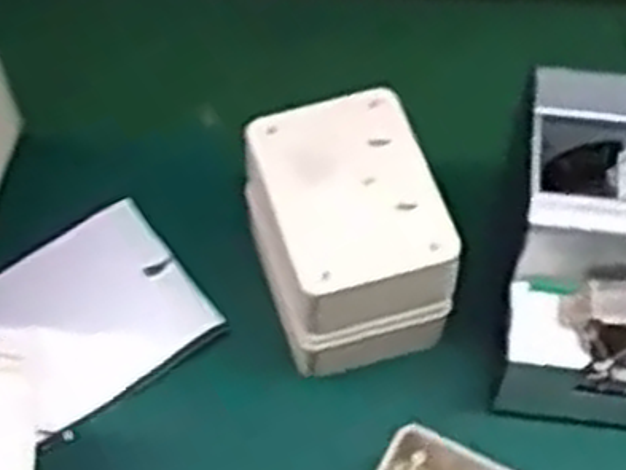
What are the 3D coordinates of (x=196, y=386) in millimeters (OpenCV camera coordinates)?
(-79, 103, 827)

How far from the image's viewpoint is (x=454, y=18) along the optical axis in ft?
3.568

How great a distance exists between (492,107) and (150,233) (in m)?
0.402

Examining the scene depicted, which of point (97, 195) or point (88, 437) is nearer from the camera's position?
point (88, 437)

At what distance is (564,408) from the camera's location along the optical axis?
2.588ft

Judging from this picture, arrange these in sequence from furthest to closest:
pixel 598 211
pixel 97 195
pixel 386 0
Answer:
1. pixel 386 0
2. pixel 97 195
3. pixel 598 211

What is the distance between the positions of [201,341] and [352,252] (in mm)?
147

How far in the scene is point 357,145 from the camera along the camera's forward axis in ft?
2.596

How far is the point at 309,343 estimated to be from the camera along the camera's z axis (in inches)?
30.76

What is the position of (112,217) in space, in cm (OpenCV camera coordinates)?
(-14.6, -1.3, 88.1)

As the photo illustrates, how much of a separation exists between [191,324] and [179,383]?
0.137 feet

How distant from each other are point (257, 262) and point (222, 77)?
40.3 cm

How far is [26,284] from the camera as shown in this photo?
852 millimetres

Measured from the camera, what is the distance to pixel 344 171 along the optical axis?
782 millimetres

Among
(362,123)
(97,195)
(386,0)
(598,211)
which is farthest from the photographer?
(386,0)

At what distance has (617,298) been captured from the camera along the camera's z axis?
0.757 m

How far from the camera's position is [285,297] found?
2.535ft

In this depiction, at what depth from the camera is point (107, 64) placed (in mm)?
1194

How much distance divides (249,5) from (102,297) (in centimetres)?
37.5

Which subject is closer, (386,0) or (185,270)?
(185,270)

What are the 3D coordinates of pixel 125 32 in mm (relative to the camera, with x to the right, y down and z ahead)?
(-177, -190, 1148)

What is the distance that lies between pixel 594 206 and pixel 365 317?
0.157 m

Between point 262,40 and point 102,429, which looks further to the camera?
point 262,40
